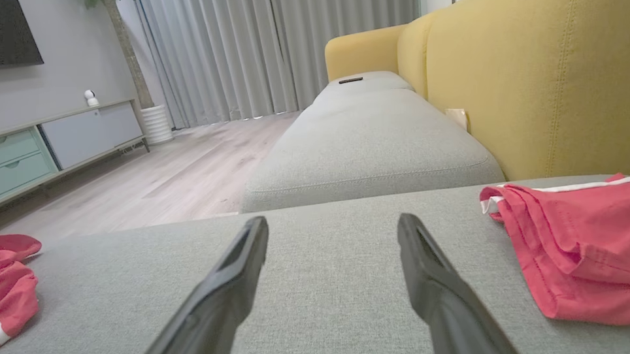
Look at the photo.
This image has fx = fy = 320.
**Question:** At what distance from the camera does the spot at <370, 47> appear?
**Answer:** roughly 8.9 ft

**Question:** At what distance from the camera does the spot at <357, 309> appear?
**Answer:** roughly 0.8 ft

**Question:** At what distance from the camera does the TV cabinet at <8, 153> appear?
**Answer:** roughly 6.2 ft

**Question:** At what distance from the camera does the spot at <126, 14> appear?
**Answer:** roughly 11.3 ft

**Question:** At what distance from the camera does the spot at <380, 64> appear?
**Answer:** roughly 8.9 ft

